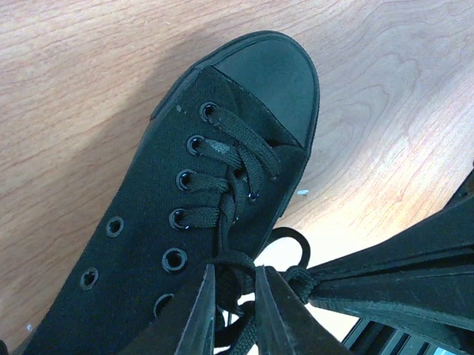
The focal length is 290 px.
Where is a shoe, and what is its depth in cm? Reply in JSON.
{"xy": [212, 177], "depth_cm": 12.3}
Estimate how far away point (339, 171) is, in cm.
22.6
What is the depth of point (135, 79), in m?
0.16
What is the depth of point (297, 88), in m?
0.15
